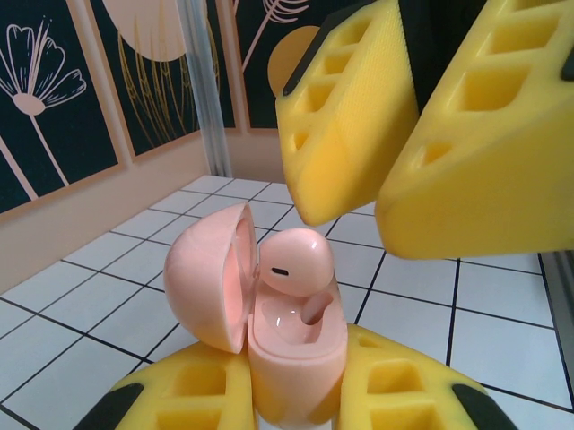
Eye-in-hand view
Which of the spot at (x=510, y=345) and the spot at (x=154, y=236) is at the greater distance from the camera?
The spot at (x=154, y=236).
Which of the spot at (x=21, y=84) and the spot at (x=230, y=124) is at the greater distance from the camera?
The spot at (x=230, y=124).
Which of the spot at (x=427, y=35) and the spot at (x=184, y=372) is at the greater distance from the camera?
The spot at (x=427, y=35).
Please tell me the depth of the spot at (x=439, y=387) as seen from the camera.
0.063m.
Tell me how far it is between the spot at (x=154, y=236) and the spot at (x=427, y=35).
0.610m.
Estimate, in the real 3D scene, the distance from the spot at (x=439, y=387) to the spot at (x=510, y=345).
0.376m.
